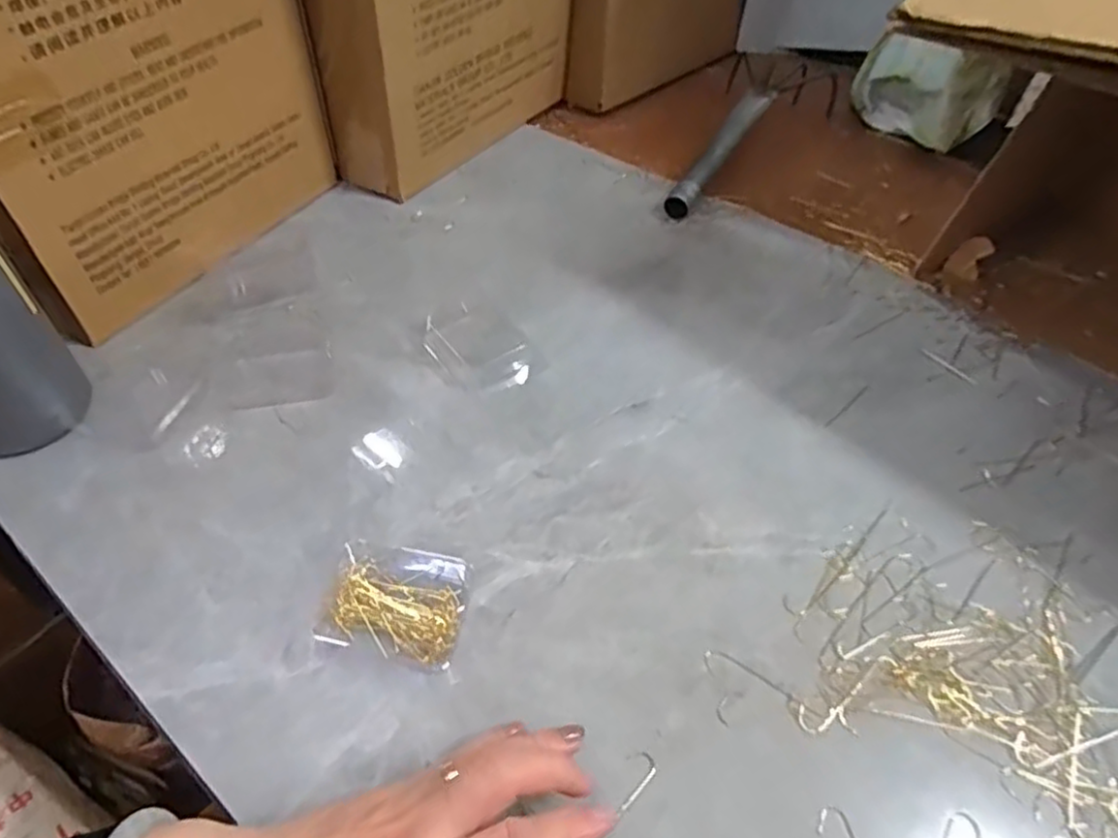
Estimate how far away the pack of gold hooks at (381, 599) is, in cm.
36.8
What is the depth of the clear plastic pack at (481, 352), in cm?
50.5
